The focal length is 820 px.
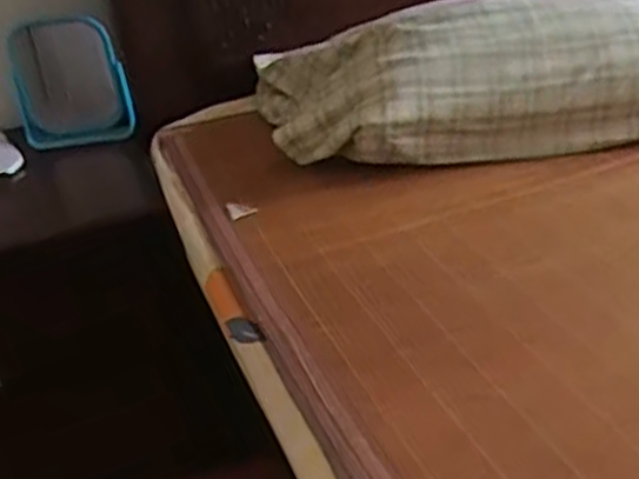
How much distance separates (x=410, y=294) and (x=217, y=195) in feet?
1.117

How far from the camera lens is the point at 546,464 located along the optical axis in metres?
0.602

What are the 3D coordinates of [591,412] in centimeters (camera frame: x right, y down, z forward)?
(21.8, 13.9, 64.1)

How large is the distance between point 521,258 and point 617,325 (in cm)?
15.1

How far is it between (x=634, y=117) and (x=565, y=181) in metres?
0.147

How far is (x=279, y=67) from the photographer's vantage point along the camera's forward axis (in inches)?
49.70

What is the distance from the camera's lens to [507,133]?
1.048 m

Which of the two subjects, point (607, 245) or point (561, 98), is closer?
point (607, 245)

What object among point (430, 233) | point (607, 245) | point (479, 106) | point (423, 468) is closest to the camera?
point (423, 468)

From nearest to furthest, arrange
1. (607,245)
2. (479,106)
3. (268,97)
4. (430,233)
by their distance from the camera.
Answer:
(607,245)
(430,233)
(479,106)
(268,97)

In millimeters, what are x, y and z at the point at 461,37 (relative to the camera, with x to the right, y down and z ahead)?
(180, -255, 1038)

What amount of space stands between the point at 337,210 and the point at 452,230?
142 mm

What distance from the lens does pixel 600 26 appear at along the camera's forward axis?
1.065 metres

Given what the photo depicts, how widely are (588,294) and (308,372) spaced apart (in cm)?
27.7

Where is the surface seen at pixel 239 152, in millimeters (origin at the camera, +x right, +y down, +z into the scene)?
(-107, -117, 1113)

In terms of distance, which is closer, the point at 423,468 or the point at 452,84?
the point at 423,468

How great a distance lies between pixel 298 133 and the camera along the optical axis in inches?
41.85

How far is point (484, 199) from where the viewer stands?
0.977 metres

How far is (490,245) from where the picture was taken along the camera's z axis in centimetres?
88.3

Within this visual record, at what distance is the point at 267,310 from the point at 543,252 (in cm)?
29.3

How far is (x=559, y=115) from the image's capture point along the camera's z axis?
104.9 cm

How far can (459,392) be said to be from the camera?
0.679m

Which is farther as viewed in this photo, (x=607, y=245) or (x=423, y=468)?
(x=607, y=245)
